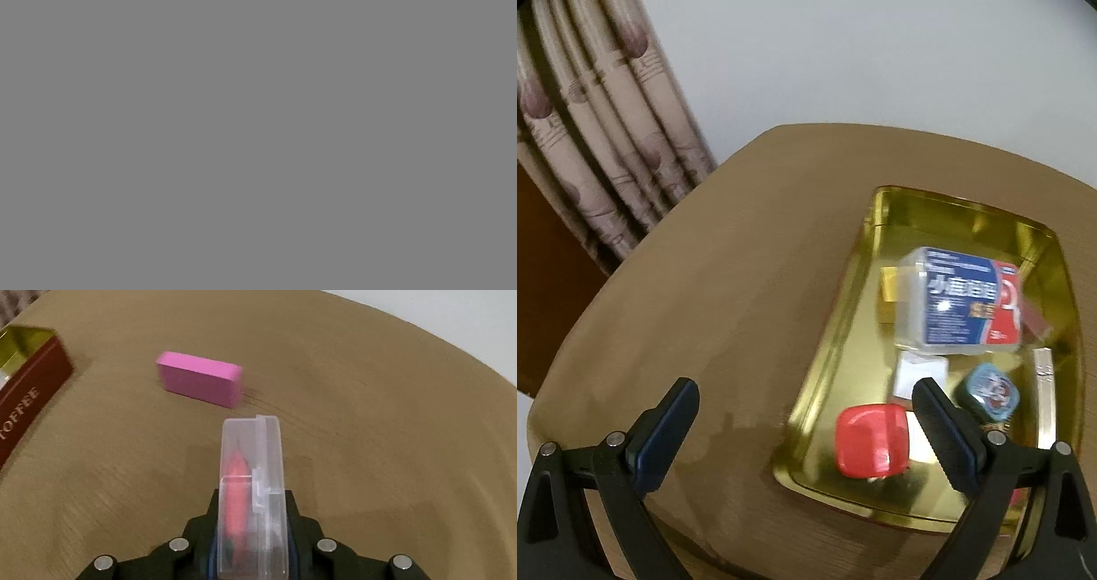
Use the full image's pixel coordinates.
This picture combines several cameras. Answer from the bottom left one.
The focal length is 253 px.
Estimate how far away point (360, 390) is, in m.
0.188
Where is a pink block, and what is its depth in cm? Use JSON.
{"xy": [199, 384], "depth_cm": 16.6}
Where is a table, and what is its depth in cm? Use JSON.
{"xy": [400, 413], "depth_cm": 17.5}
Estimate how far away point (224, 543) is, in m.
0.079
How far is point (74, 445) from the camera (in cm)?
14.9
